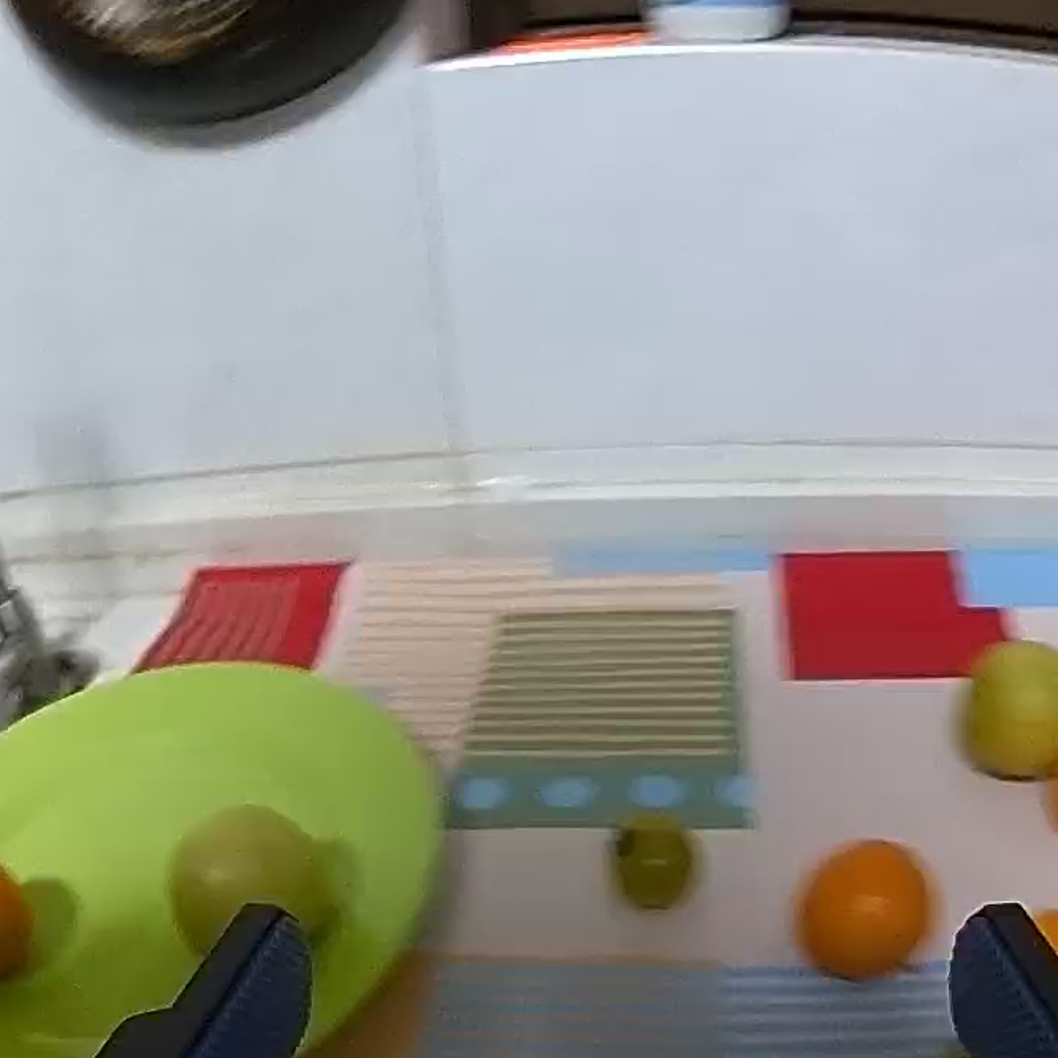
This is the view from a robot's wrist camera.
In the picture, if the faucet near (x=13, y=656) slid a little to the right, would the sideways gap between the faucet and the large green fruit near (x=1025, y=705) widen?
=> No
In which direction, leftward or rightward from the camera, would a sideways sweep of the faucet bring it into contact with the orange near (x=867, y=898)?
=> Rightward
